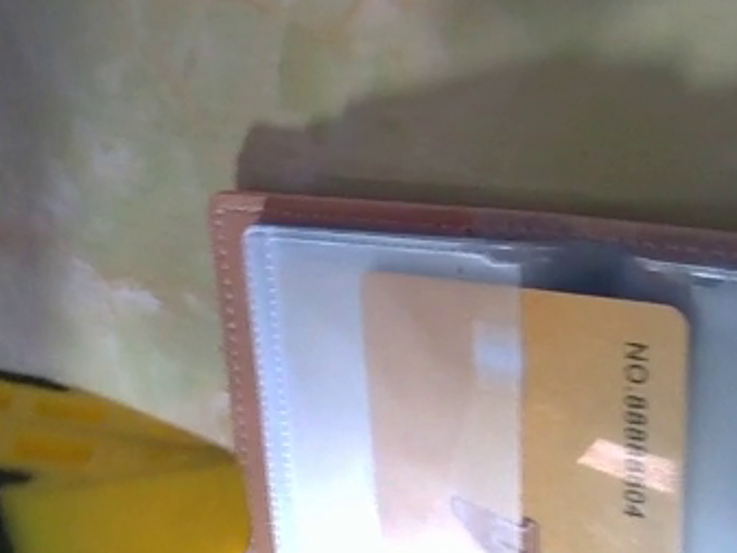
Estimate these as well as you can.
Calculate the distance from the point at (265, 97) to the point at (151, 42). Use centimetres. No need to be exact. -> 3 cm
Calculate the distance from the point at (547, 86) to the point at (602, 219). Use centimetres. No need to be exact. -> 2 cm
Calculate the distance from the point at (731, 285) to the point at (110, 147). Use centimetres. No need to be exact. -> 14 cm
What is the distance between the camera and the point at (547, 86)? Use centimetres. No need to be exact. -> 12 cm
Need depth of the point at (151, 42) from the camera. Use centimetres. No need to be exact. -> 17 cm
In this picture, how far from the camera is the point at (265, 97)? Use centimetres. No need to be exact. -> 16 cm
